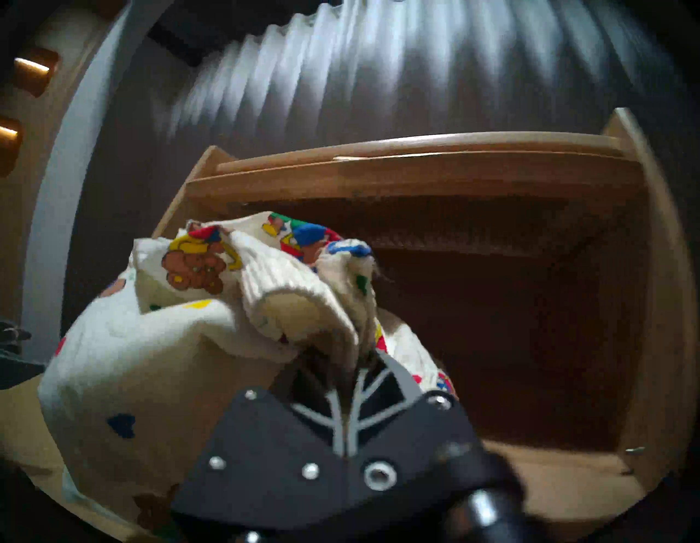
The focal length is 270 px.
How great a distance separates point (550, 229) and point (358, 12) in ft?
3.430

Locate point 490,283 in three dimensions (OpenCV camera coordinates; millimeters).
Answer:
(234, 23, 416)

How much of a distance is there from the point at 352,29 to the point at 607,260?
1.048 meters

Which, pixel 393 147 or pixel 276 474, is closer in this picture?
pixel 276 474

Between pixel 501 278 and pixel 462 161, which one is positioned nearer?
pixel 462 161

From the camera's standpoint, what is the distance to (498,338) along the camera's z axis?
40.3cm

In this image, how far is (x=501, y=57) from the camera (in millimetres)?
623

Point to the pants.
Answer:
(151, 360)

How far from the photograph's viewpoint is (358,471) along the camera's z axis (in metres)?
0.051

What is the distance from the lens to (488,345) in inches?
16.05

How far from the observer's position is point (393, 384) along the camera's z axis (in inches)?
3.38

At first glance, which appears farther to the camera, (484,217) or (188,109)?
(188,109)

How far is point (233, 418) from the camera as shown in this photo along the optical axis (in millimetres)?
65

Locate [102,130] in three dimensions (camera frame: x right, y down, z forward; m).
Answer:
(-1.741, -0.988, 1.522)

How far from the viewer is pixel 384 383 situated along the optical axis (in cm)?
8.9

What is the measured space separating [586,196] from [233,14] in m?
2.957

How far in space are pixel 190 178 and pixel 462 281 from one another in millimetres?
416

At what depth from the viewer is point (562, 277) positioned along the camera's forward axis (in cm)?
25.5
